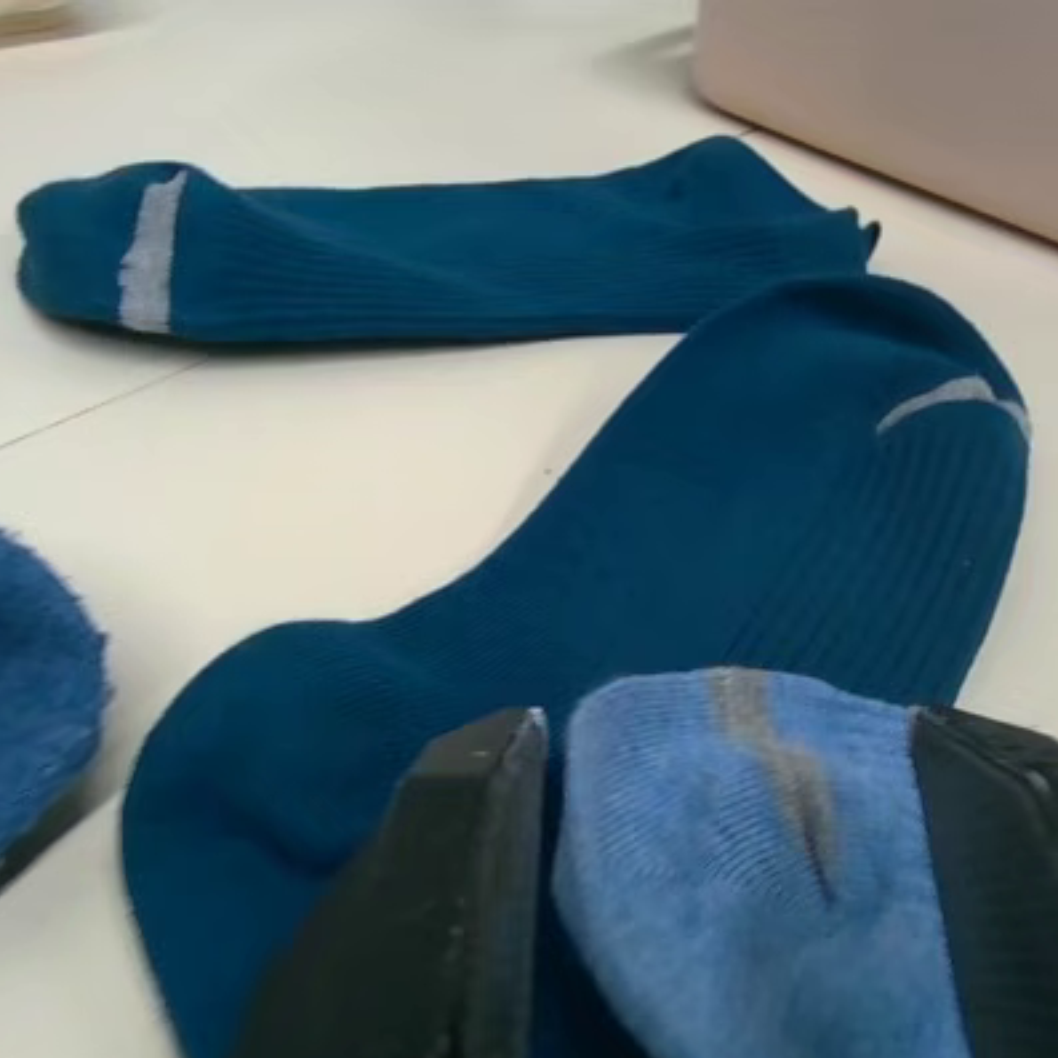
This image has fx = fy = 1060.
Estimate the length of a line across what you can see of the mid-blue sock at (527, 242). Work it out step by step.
Physical size: about 20.5 cm
Endpoints: (19, 265), (865, 228)
Apparent size = sqrt((865 - 19)^2 + (265 - 228)^2) = 847 px
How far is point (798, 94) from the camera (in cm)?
34.6
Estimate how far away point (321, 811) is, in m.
0.125
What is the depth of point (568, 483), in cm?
19.1
